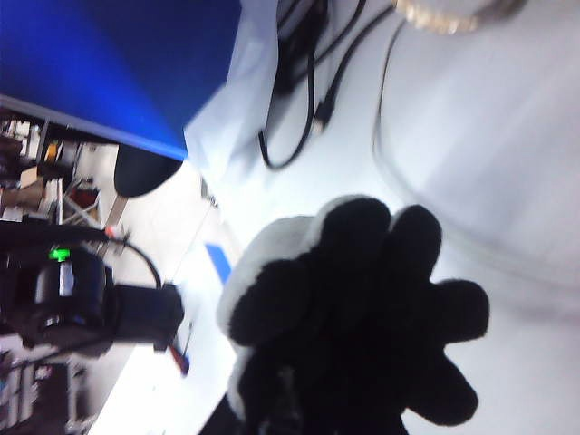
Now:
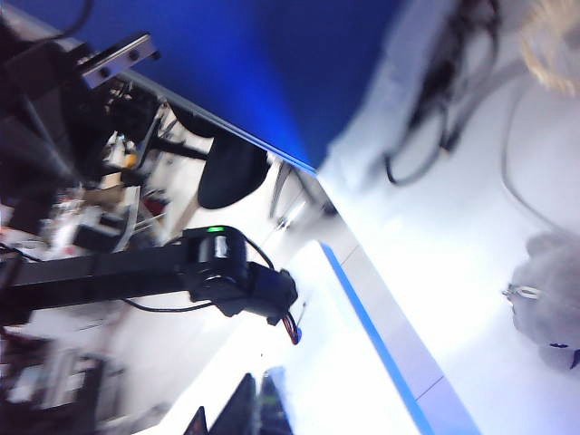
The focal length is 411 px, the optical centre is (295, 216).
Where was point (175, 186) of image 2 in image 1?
[104, 172]
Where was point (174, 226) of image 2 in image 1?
[107, 217]
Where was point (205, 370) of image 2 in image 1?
[107, 402]
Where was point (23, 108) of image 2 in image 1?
moved
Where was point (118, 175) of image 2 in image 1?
[34, 170]
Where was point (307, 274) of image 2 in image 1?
[194, 284]
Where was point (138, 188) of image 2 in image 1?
[59, 182]
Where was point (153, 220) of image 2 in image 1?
[84, 213]
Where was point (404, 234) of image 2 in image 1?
hidden
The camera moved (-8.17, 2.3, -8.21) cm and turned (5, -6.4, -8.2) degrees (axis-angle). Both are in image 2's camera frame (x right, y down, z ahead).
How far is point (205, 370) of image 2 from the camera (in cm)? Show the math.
Same point in image 1: (107, 402)
Lens distortion: small
Without the rotation = (107, 402) rotated by (-5, 6.4, 8.2) degrees = (127, 411)
Disparity in x = 127 - 205 = -78 px
Pixels from centre = 127 - 295 = -168 px
Depth = (focal length × move right - pixels from centre × move ahead) / disparity = (411 × (-8.17) - (-168) × (-8.21)) / (-78) = (-3357.87 - 1379.28) / (-78) = -4737.15 / (-78) = 60.7 cm
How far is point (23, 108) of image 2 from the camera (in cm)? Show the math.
Same point in image 1: it moved, so can't triangulate
Depth ≈ 21.4 cm
